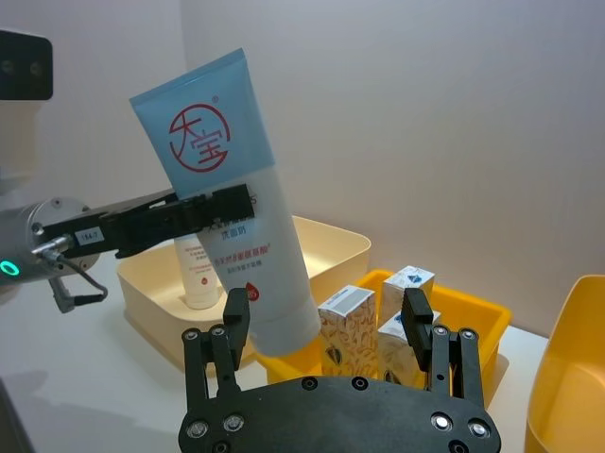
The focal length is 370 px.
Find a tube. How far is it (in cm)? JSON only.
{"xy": [200, 118], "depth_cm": 19.8}
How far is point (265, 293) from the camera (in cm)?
22.4
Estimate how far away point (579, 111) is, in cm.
40.5
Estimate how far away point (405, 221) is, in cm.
58.5
